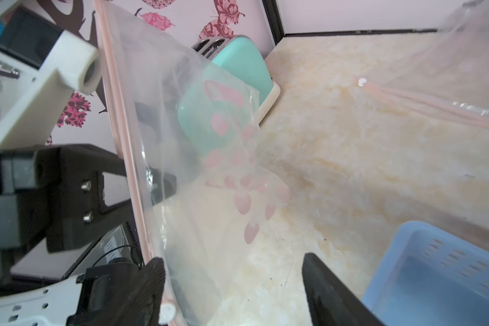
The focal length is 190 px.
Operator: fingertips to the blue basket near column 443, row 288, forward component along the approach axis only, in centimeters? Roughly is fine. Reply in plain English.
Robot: Measured along the approach axis, the fingertips are short of the blue basket by 7 centimetres.
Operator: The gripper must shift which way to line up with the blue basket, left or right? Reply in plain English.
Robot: The blue basket is positioned to the gripper's right.
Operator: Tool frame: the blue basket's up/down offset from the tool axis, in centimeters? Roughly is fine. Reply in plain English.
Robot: In the wrist camera image, the vertical offset of the blue basket from the gripper's pointing line is 14 centimetres down.
